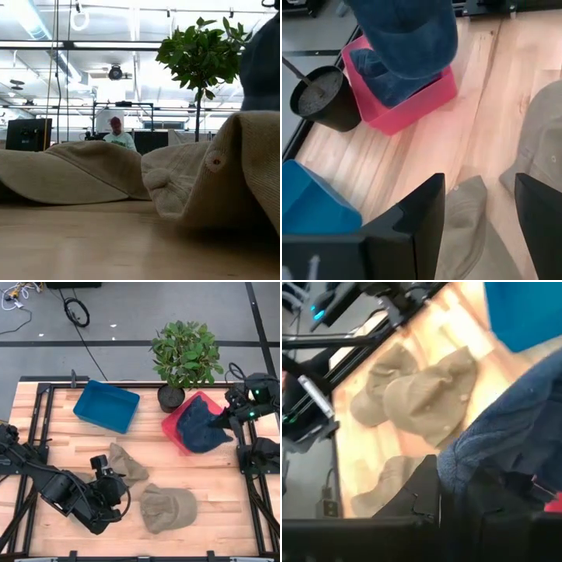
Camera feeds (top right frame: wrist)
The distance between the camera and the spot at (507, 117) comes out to 42.8 centimeters.
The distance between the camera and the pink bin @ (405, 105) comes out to 46.1 centimeters.
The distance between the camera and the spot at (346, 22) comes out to 265.4 centimeters.
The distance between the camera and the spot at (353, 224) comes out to 44.3 centimeters.
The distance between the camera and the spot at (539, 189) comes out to 8.2 centimeters.
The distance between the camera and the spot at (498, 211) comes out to 36.2 centimeters.
